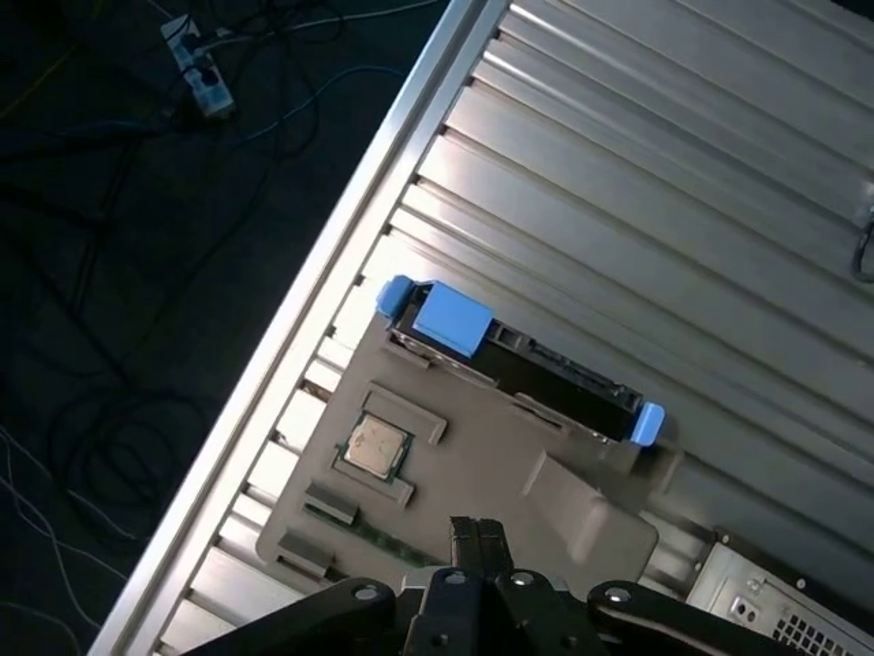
Let me know the depth of the processor chip located at <377, 444>. Use mm. Roughly is fine.

347 mm

I'm curious how wide the processor chip located at <377, 444> is. Use mm. Roughly is fine.

35 mm

